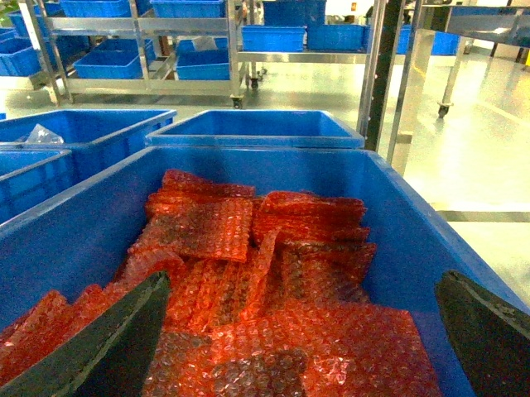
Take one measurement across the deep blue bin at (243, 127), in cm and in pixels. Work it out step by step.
Physical size ≈ 35.2 cm
Edges: (164, 127), (353, 129)
Apparent size = √((353 − 164)² + (129 − 127)²) = 189 px
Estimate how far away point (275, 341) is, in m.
0.243
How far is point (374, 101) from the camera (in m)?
0.747
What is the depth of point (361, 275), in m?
0.429
